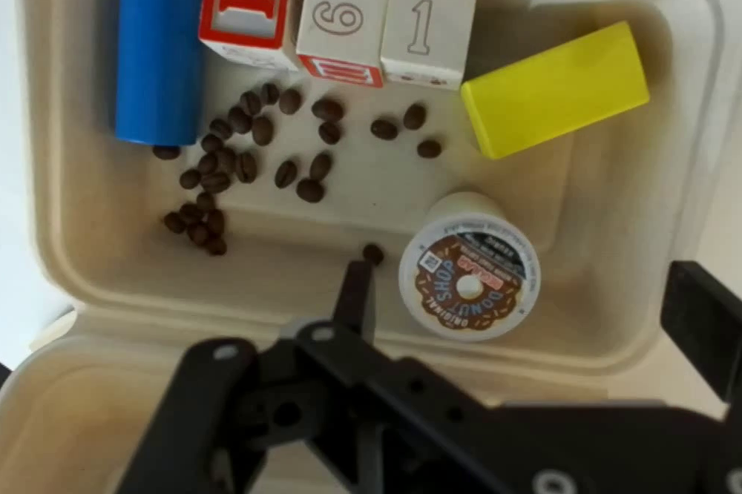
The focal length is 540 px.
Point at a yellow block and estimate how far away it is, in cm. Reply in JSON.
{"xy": [556, 89], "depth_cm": 19.1}
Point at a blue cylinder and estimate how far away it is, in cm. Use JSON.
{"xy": [158, 60], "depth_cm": 20.2}
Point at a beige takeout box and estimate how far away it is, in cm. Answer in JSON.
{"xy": [56, 182], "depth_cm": 20.0}
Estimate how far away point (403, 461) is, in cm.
10.0
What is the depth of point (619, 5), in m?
0.196
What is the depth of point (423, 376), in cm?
9.3
